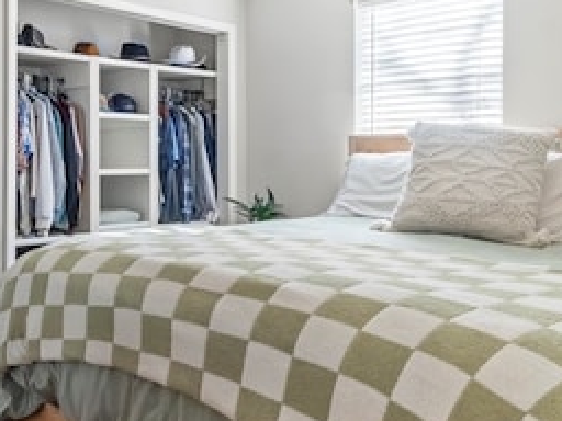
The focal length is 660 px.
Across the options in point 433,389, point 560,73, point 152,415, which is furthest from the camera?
point 560,73

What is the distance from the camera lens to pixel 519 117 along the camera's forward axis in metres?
3.25

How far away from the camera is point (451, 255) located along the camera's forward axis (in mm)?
1956

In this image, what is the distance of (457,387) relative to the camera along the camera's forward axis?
109cm

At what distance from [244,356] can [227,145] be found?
120 inches

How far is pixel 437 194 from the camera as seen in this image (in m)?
2.45

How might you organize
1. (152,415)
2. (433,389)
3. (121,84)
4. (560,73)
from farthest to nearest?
(121,84) → (560,73) → (152,415) → (433,389)

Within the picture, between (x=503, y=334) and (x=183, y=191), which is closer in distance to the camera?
(x=503, y=334)

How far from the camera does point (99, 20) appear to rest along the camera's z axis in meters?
3.97

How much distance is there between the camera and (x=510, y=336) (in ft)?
3.71

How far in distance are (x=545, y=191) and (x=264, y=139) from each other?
2.18m

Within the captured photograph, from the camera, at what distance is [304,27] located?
4.07 meters

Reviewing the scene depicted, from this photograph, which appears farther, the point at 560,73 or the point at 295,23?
the point at 295,23

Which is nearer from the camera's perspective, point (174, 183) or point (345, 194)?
point (345, 194)

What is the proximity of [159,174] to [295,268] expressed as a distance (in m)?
2.58

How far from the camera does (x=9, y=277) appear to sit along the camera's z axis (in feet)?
6.70

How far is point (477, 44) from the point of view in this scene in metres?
3.40

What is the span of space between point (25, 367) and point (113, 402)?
44cm

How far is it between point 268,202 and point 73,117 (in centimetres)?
132

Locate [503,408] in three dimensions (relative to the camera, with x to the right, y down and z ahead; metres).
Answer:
(0.33, 0.30, 1.03)

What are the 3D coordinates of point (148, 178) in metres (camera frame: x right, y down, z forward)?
(-0.82, -0.20, 3.98)

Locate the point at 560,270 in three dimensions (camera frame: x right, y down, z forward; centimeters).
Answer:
(70, 15, 173)

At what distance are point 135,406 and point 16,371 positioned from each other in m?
0.58
